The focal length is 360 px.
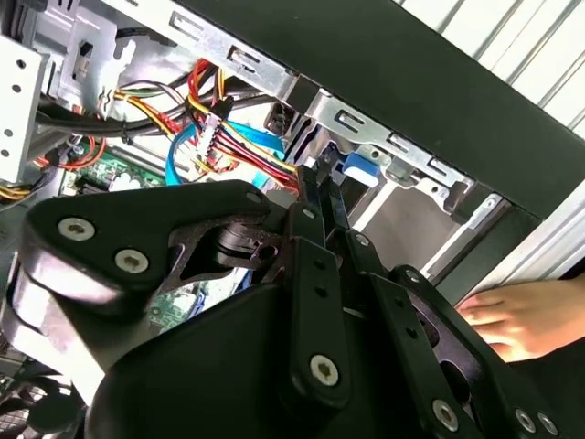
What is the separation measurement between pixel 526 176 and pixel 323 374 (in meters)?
0.142

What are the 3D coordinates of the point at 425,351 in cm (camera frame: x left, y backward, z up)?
(-3.1, -8.2, -3.0)

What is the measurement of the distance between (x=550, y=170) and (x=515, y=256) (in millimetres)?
291

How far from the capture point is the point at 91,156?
29.6 centimetres

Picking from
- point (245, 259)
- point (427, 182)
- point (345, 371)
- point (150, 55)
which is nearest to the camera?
point (345, 371)

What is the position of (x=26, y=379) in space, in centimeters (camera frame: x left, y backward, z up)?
(25.5, -34.5, -15.6)

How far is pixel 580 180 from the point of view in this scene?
0.519 ft

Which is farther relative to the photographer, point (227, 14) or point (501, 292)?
point (501, 292)

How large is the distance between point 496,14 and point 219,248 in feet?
0.998

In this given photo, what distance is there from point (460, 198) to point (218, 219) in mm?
122

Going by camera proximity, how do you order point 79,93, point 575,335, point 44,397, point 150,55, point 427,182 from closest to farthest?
point 427,182
point 79,93
point 150,55
point 44,397
point 575,335

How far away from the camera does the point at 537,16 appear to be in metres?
0.285

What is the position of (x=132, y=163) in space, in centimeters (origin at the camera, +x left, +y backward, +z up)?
(14.1, -32.0, 4.8)

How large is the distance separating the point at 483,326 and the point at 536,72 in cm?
26.5

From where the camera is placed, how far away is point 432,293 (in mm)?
119

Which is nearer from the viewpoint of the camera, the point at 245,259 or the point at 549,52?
the point at 245,259

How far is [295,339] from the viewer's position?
0.223ft

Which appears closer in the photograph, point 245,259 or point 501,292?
point 245,259

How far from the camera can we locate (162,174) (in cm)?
32.8

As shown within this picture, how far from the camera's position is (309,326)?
72mm

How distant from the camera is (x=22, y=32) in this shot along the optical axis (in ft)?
0.494

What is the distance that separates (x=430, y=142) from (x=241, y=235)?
0.089m

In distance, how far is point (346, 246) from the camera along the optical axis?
0.413 ft
